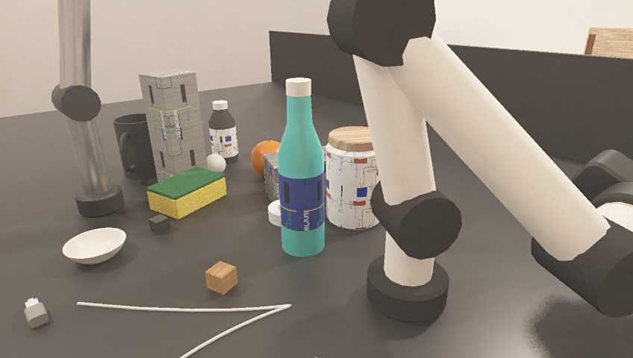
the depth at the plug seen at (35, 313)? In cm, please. About 44.0 centimetres.
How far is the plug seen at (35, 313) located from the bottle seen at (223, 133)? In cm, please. About 49.0 centimetres.
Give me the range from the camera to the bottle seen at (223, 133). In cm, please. About 85.2 centimetres.
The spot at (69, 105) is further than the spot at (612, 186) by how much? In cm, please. About 17.3 centimetres.
